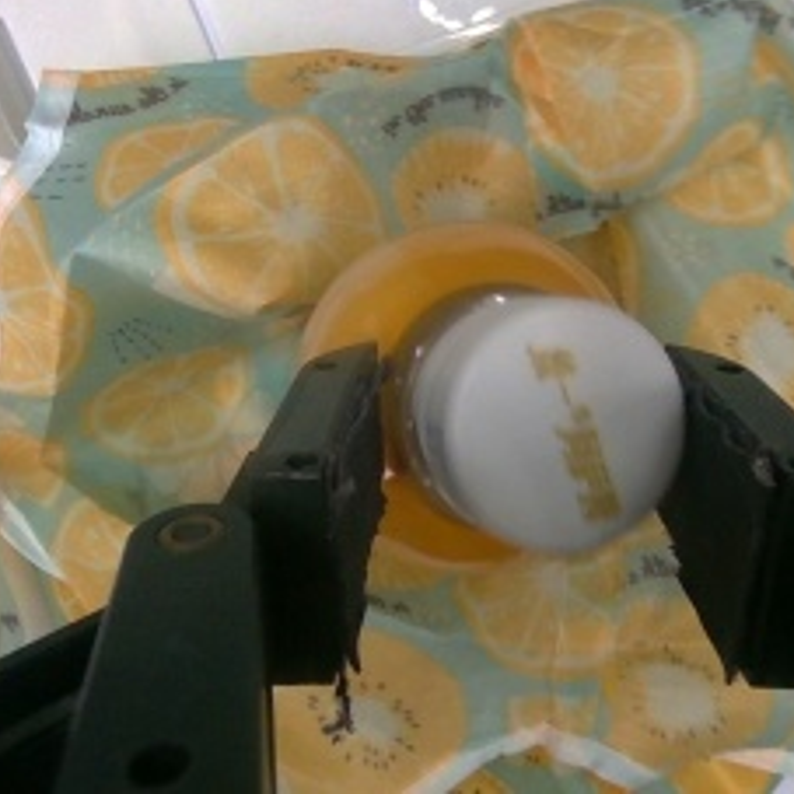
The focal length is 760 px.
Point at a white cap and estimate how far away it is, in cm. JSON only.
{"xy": [543, 386], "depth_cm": 8.6}
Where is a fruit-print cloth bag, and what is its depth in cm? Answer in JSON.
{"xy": [659, 124], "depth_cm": 19.3}
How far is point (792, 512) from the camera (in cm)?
7.2
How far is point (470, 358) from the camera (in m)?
0.085
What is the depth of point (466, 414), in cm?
8.4
